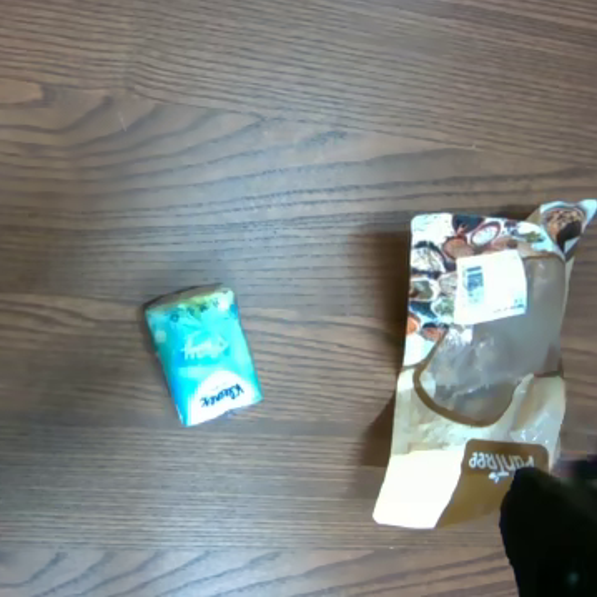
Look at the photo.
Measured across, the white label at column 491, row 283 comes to 1.7 in.
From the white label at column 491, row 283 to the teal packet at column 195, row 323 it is 7.1 in.
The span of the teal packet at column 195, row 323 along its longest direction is 3.0 in.
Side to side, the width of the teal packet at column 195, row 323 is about 1.9 in.
